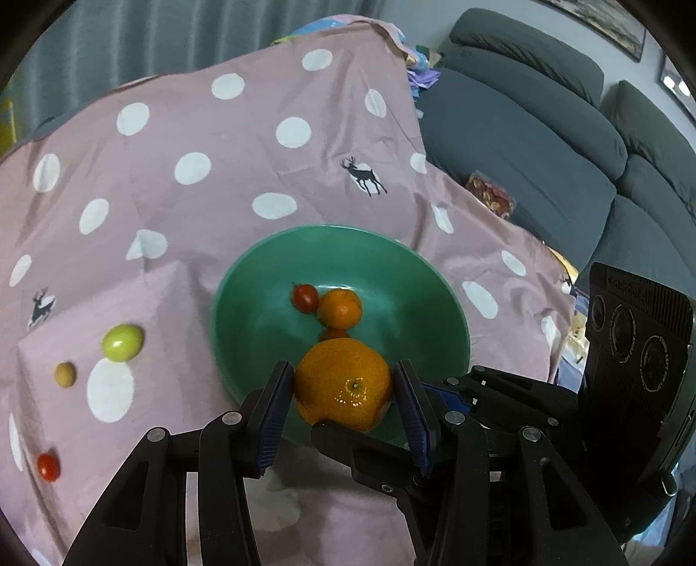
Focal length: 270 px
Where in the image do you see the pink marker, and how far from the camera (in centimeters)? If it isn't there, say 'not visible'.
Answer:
not visible
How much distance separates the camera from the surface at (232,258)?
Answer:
From the lens, the surface at (232,258) is about 30.5 cm away.
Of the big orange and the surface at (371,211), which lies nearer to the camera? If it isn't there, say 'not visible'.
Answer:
Between the big orange and the surface at (371,211), the one closer to the camera is the big orange.
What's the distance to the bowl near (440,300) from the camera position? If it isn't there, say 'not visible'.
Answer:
The bowl near (440,300) lies at roughly 24.4 cm from the camera.
